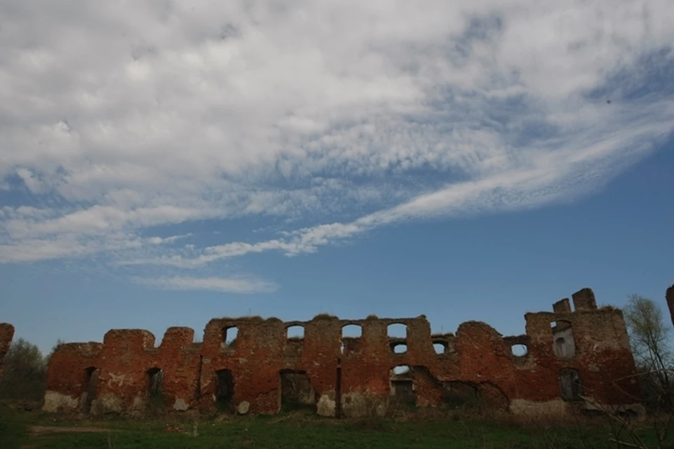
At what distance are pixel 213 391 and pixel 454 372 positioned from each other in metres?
12.5

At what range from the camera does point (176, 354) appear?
84.7ft

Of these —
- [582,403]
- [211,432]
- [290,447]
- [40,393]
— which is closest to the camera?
[290,447]

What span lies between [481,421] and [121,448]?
14.0 metres

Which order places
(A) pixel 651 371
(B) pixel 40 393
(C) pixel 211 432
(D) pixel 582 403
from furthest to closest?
(B) pixel 40 393
(D) pixel 582 403
(C) pixel 211 432
(A) pixel 651 371

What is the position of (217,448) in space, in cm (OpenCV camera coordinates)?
(-387, 726, 1541)

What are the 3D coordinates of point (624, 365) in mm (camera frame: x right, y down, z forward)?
(13757, 6736, 22781)

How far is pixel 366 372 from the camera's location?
24281mm

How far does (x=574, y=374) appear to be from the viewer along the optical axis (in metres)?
25.6

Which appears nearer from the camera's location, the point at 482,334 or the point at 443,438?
the point at 443,438

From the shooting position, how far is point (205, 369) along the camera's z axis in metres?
25.4

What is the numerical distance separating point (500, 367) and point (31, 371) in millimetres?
39033

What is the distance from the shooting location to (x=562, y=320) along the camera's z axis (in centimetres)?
2448

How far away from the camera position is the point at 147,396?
25.3 m

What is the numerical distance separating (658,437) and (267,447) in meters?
14.7

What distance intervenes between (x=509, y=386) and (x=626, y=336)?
622cm

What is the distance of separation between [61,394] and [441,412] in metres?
20.2

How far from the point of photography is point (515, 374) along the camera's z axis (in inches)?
925

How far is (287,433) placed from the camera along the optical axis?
18297mm

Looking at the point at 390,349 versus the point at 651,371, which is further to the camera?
the point at 390,349

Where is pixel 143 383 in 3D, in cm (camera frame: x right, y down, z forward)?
(-1036, 852, 2550)

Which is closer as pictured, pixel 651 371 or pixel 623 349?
pixel 651 371

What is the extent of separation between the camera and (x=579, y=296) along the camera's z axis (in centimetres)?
2689
